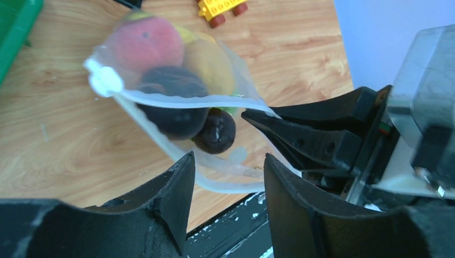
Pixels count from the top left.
- You're trying to reach the green tray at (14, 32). Move left or right? Answer in a sentence.
- For alignment with the green tray, the direction of travel is left.
